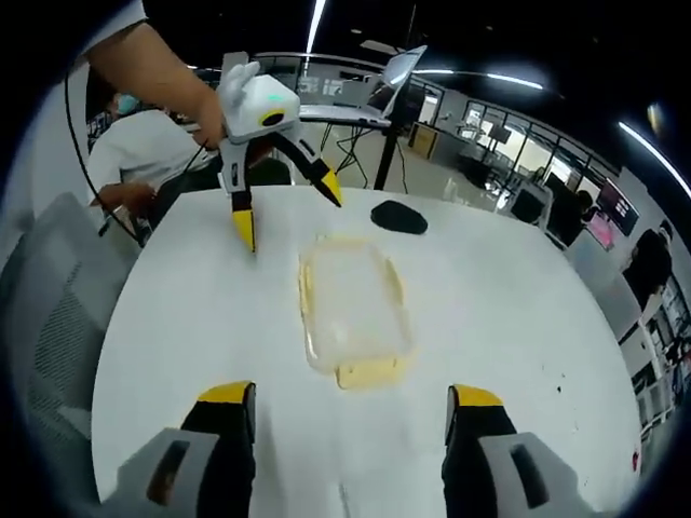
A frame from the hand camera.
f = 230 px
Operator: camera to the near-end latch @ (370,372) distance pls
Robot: 19.7 cm
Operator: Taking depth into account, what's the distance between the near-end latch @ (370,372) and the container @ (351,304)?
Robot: 8.1 cm
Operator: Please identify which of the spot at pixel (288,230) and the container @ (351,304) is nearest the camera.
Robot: the container @ (351,304)
